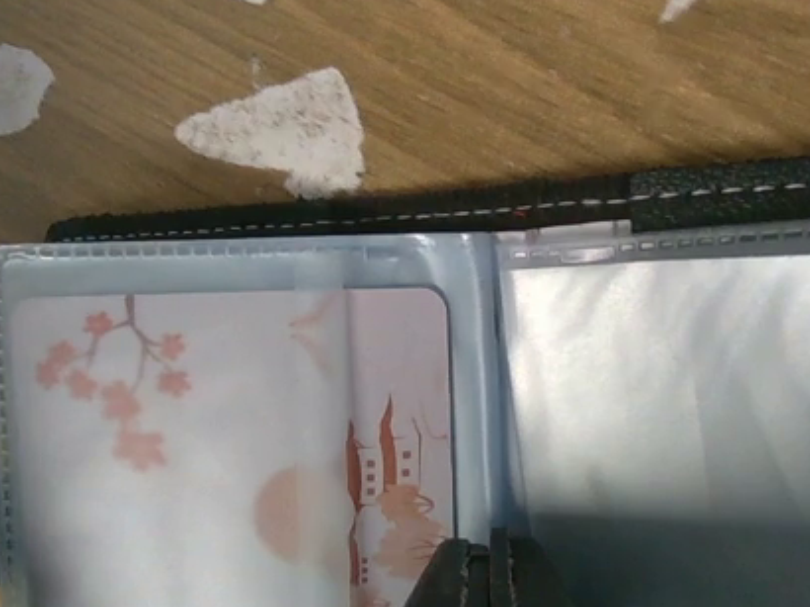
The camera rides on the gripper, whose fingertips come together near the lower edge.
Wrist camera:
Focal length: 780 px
1. Across and up/down, how far is the pale pinkish card from where the TCP is pointing?
A) 0.03 m to the right / 0.01 m up B) 0.03 m to the left / 0.01 m up
B) 0.03 m to the left / 0.01 m up
